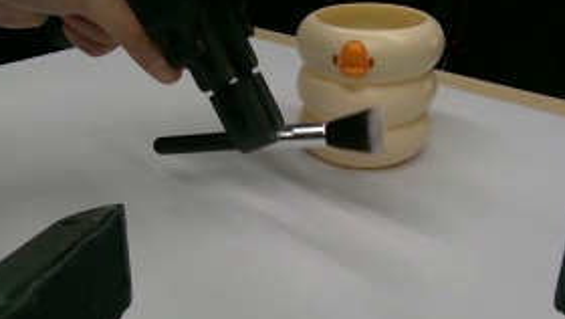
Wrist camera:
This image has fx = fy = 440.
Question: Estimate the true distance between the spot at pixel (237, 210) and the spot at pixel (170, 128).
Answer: Around 0.141 m.

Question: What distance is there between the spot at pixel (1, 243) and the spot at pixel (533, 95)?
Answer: About 0.510 m.

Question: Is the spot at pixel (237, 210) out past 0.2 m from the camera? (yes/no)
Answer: Yes.

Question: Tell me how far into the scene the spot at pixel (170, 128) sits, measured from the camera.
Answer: The depth is 0.394 m.

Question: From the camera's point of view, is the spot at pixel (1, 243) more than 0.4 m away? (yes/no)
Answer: No.

